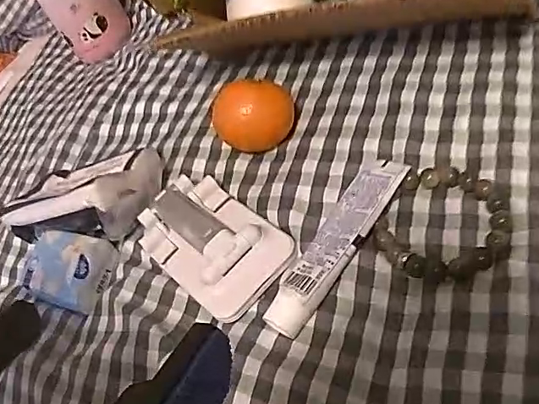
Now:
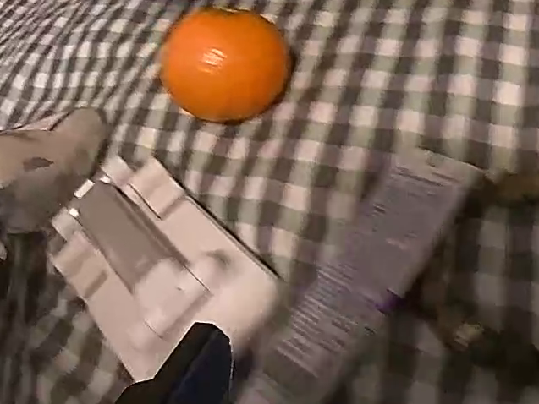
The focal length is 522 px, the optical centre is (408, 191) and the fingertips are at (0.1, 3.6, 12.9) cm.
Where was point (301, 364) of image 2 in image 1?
[309, 275]
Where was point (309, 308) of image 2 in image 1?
[312, 249]
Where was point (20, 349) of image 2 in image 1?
[111, 304]
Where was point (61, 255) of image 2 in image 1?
[145, 238]
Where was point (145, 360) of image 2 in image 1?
[212, 289]
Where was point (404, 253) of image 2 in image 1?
[366, 214]
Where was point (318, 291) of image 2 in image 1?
[317, 240]
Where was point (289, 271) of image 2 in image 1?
[299, 233]
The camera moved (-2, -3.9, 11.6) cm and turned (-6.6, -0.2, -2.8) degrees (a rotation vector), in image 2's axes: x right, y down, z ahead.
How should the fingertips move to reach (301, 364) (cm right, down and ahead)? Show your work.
Match in image 1: (309, 275)
Lens distortion: significant, but it mostly cancels in the depth
Without the rotation = (309, 275) rotated by (6.6, 0.2, 2.8) degrees = (310, 209)
Disparity in y = 209 - 364 = -155 px
Pixels from centre = 209 - 191 = 18 px
Depth = (focal length * move down - pixels from centre * move ahead) / disparity = (522 * (-3.9) - 18 * 11.6) / (-155) = (-2035.8 - 208.8) / (-155) = -2244.6 / (-155) = 14.5 cm
Right of the camera: about -3.1 cm
Down from the camera: about 5.1 cm
From the fingertips = (right, down, depth) - fingertips = (-3.1, 5.1, 14.5) - (0.1, 3.6, 12.9) = (-3.2, 1.5, 1.6) cm
If I closed now, would that point be between the fingertips? maybe
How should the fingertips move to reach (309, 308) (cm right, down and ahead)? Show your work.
Match in image 1: (312, 249)
Lens distortion: small
Without the rotation = (312, 249) rotated by (6.6, 0.2, 2.8) degrees = (313, 184)
Disparity in y = 184 - 308 = -124 px
Pixels from centre = 184 - 191 = -7 px
Depth = (focal length * move down - pixels from centre * move ahead) / disparity = (522 * (-3.9) - (-7) * 11.6) / (-124) = (-2035.8 - (-81.2)) / (-124) = -1954.6 / (-124) = 15.8 cm
Right of the camera: about -3.1 cm
Down from the camera: about 3.7 cm
From the fingertips = (right, down, depth) - fingertips = (-3.1, 3.7, 15.8) - (0.1, 3.6, 12.9) = (-3.2, 0.1, 2.9) cm
If I closed now, would that point be between the fingertips? no
